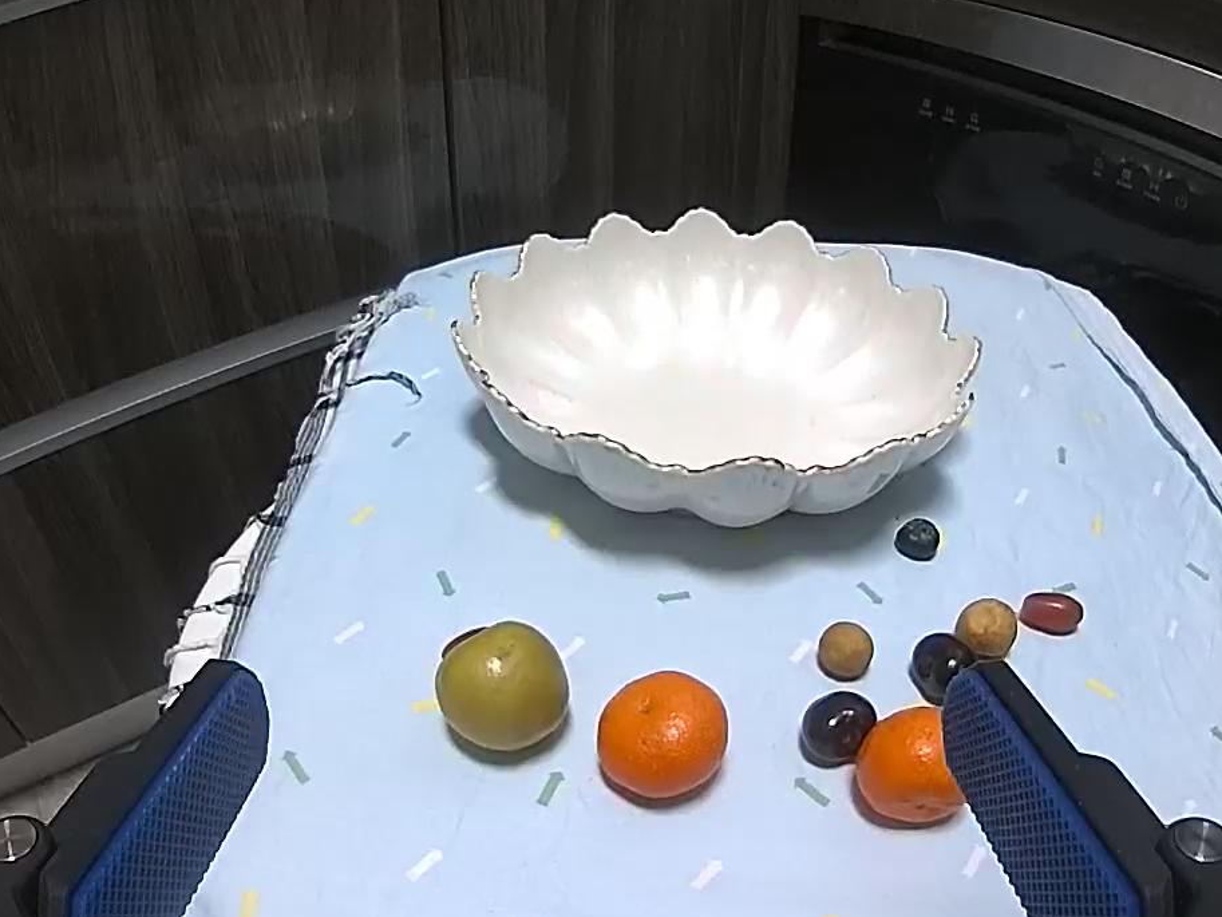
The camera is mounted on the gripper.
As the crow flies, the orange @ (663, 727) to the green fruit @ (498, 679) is 2.3 inches.
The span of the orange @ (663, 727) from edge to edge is 1.8 inches.
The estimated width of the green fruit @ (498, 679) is 1.8 inches.
